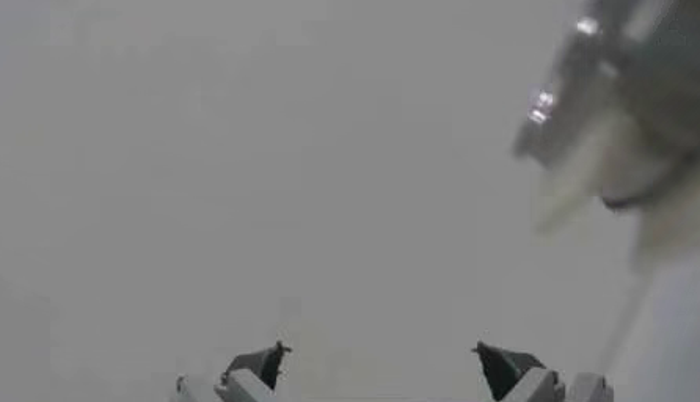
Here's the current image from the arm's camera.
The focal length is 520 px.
Q1. Tell me how far into the scene the point at (90, 330) sits, measured from the camera. (Unit: inches) Answer in JSON.
A1. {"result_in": 22.1}

Q2. Tell me how far into the scene the point at (473, 184) sits, measured from the camera. (Unit: inches) Answer in JSON.
A2. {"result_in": 24.7}

Q3. Tell me how far into the scene the point at (107, 236) sits, measured from the camera. (Unit: inches) Answer in JSON.
A3. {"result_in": 23.0}

Q4. Tell me how far into the scene the point at (305, 248) sits, measured from the camera. (Unit: inches) Answer in JSON.
A4. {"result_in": 23.5}

